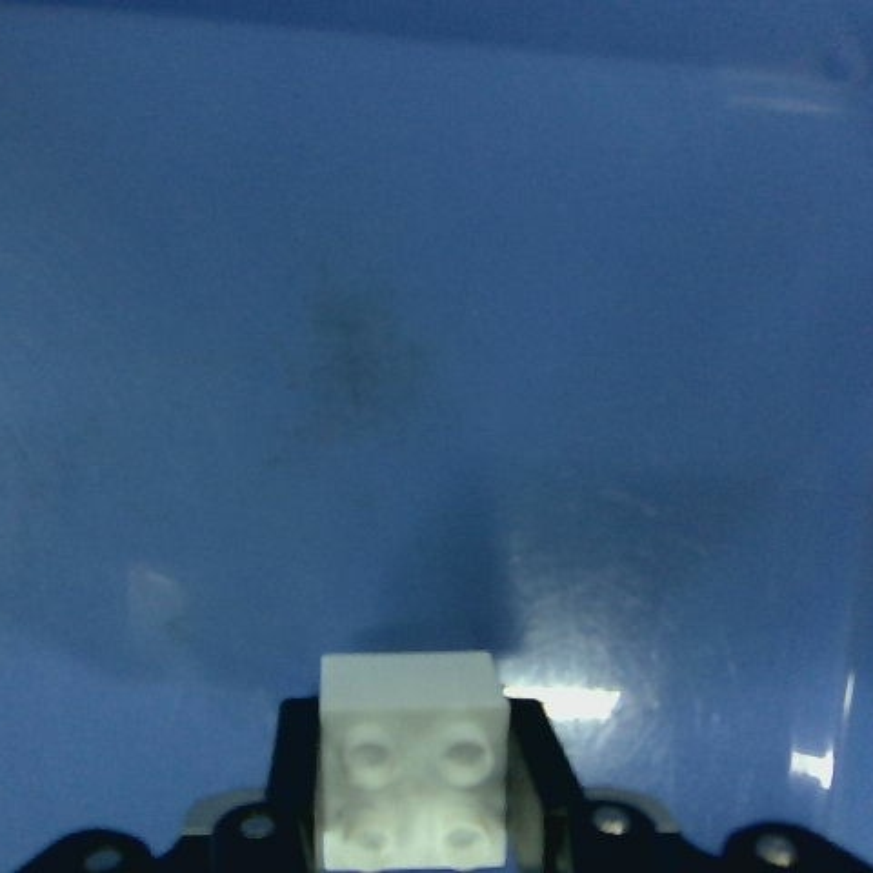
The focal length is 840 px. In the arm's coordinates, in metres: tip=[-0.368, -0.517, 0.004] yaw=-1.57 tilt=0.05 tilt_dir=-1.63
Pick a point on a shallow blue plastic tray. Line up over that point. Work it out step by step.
Shallow blue plastic tray: pixel (222, 344)
Spot straight below the gripper: (419, 741)
Gap right in the image ≈ -0.036 m
Gap up in the image ≈ 0.075 m
Image right, in the arm's axes = (cos(yaw), sin(yaw)) = (cos(-1.57), sin(-1.57)) = (0.001, -1.000)
Image up, in the arm's axes = (-sin(yaw), cos(yaw)) = (1.000, 0.001)
Move = gap right * image right + gap up * image up = -0.036 * (0.001, -1.000) + 0.075 * (1.000, 0.001) = (0.075, 0.036) m
Target = tip + move = (-0.368, -0.517) + (0.075, 0.036) = (-0.293, -0.481) m
Distance to move = sqrt(0.075^2 + 0.036^2) = 0.083 m
Lined up before moving (within 0.02 m)? 0.083 >= 0.02, so no
